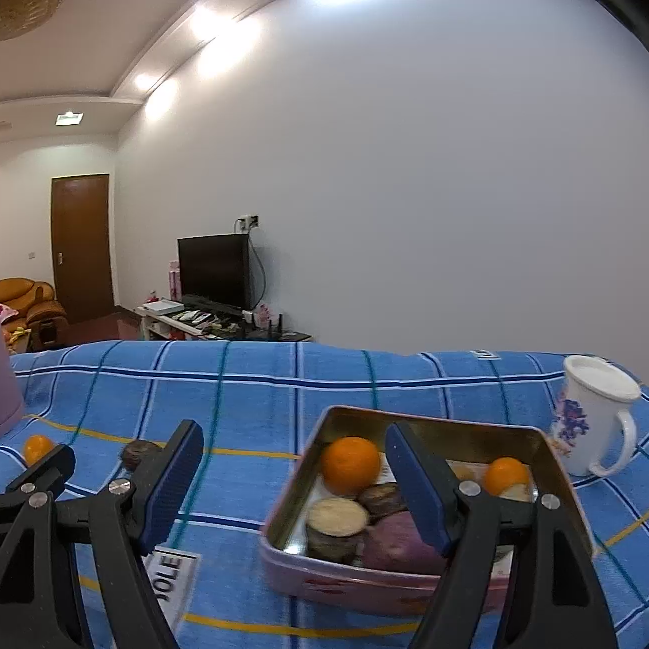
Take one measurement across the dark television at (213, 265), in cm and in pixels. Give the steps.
True size ≈ 43.2 cm
Opposite edges: (213, 235), (215, 302)
Size in the image = √((215 − 213)² + (302 − 235)²) = 67 px
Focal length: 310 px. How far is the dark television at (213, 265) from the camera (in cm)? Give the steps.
Depth = focal length × true size ÷ size in the image = 310 × 43.2 ÷ 67 = 199.9 cm
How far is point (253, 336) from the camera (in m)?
1.507
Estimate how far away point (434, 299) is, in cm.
116.3
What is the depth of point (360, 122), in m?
1.136
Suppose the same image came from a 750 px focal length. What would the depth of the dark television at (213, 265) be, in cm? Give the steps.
Depth = focal length × true size ÷ size in the image = 750 × 43.2 ÷ 67 = 483.6 cm
